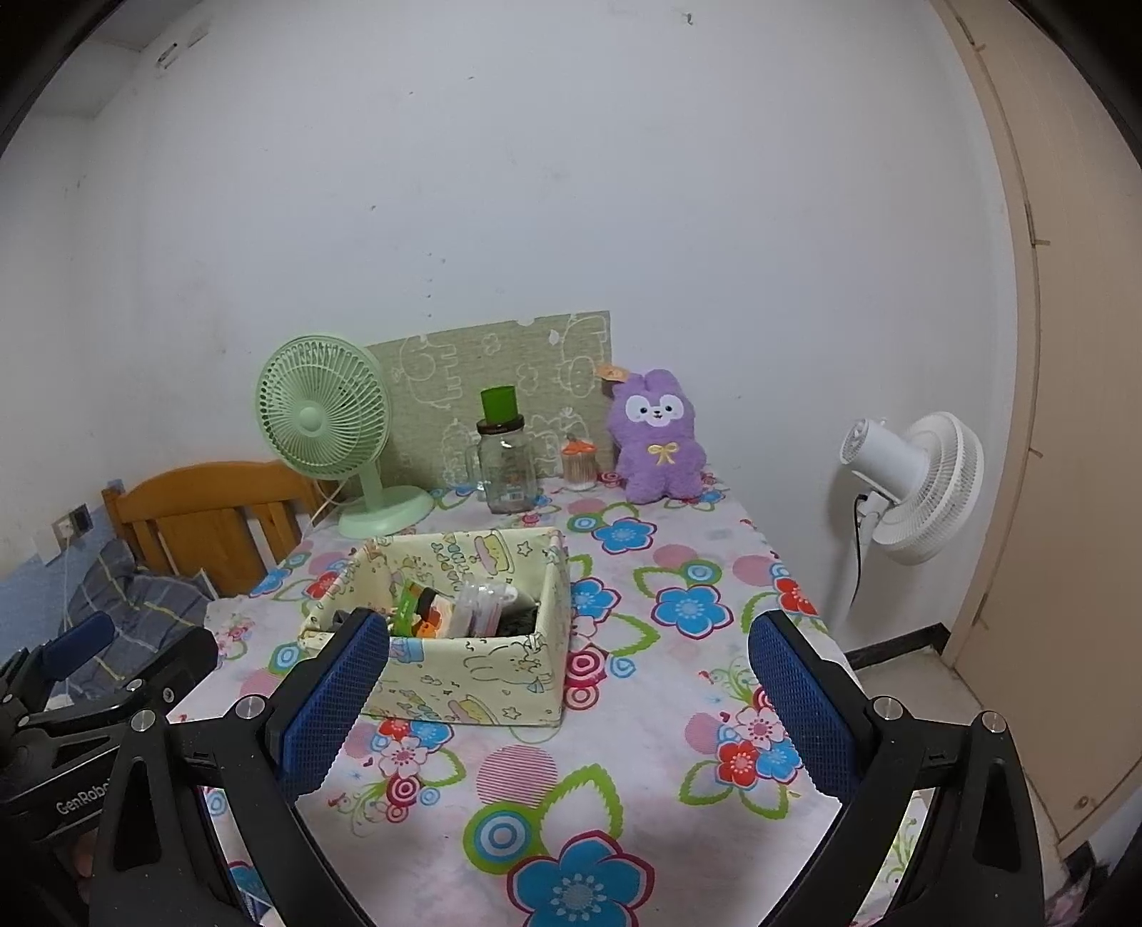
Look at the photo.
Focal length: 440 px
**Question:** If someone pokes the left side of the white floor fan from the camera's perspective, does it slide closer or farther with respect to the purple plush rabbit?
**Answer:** Farther

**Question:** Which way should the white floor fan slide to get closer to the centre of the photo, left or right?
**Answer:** Left

